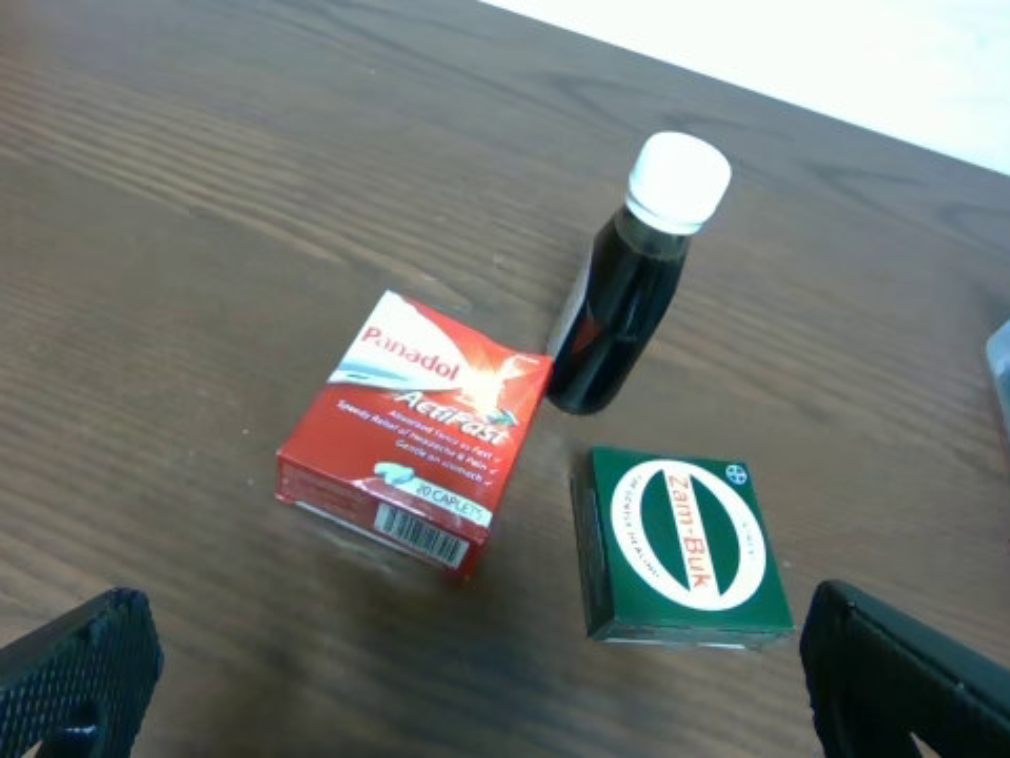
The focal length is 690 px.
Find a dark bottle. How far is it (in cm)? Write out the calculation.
Location: (623, 287)
Opposite edges: (566, 408), (696, 139)
Span in pixels = √((696 − 566)² + (408 − 139)²) = 299 px
True span ≈ 11.4 cm
Distance from the camera = focal length × true span ÷ span in pixels = 690 × 11.4 ÷ 299 = 26.3 cm
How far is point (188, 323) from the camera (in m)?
0.276
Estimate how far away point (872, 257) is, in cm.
42.1
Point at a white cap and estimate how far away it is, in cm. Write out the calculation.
Location: (680, 171)
Opposite edges: (654, 228), (698, 139)
Span in pixels = √((698 − 654)² + (228 − 139)²) = 99 px
True span ≈ 3.4 cm
Distance from the camera = focal length × true span ÷ span in pixels = 690 × 3.4 ÷ 99 = 23.7 cm
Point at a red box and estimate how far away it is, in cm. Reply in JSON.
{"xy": [400, 451], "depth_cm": 22.3}
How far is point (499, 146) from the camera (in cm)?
41.1
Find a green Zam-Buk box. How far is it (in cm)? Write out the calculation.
Location: (680, 582)
Opposite edges: (579, 547), (771, 547)
Span in pixels = 771 − 579 = 192 px
True span ≈ 6.6 cm
Distance from the camera = focal length × true span ÷ span in pixels = 690 × 6.6 ÷ 192 = 23.7 cm
